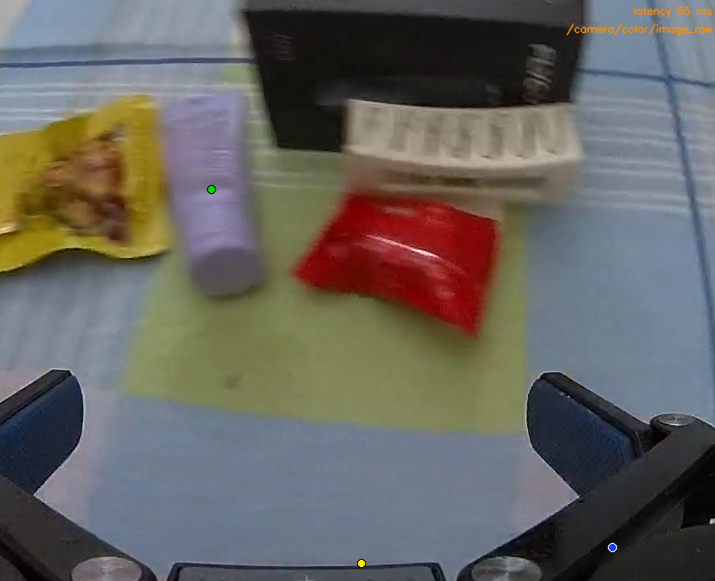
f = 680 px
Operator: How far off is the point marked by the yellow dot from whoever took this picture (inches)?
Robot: The point marked by the yellow dot appears at a camera distance of 8.3 inches.
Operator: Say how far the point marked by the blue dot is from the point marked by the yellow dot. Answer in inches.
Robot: The 3D distance between the point marked by the blue dot and the point marked by the yellow dot comes to 6.2 inches.
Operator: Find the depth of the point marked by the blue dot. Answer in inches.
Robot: The image puts the point marked by the blue dot at a depth of 2.7 inches.
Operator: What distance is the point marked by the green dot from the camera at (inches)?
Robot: The range from the camera to the point marked by the green dot is 10.0 inches.
